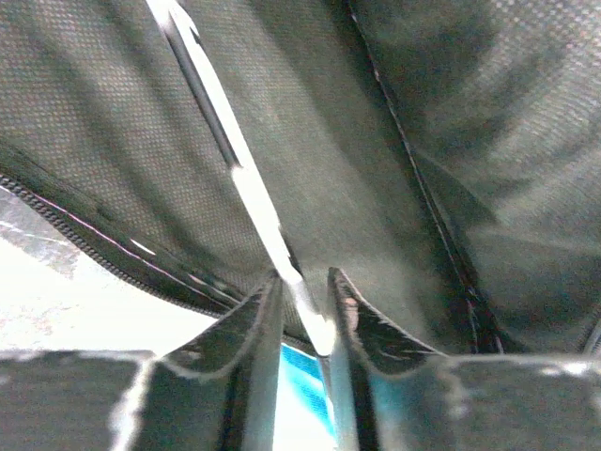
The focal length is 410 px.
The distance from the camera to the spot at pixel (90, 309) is 15 cm.
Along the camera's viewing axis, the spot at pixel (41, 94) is 14 cm out.
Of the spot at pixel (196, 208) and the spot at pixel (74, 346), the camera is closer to the spot at pixel (74, 346).
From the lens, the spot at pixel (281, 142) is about 19 cm away.
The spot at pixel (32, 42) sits 13 cm from the camera.
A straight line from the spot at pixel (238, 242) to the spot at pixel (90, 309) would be 6 cm long.
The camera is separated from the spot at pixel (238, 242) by 18 cm.
